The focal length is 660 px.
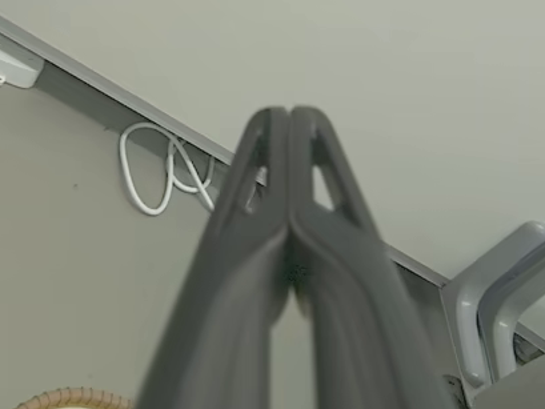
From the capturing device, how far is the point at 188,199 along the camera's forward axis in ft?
2.912

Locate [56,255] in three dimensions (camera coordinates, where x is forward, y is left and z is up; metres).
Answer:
(0.719, 0.225, -0.051)

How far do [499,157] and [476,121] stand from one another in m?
0.067

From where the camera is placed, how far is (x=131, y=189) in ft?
2.731

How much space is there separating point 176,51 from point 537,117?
45.5cm

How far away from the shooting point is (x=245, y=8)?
72.8cm

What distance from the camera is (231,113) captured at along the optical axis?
82.7 cm

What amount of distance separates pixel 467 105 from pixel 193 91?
34.1cm

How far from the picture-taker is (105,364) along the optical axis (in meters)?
0.685

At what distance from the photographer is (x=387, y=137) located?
0.834 meters

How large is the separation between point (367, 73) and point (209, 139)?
225mm

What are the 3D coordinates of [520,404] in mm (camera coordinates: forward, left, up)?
(711, -259, -205)

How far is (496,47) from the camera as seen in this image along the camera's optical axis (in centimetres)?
73.3

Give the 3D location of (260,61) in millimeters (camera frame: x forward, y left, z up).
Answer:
(773, 13, 171)

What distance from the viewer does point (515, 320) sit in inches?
40.08

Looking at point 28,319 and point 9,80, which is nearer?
point 28,319

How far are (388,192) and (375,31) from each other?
0.814ft

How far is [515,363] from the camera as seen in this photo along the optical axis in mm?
991

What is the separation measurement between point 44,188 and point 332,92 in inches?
13.93

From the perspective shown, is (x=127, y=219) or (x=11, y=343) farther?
(x=127, y=219)

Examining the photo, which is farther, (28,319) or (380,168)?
(380,168)
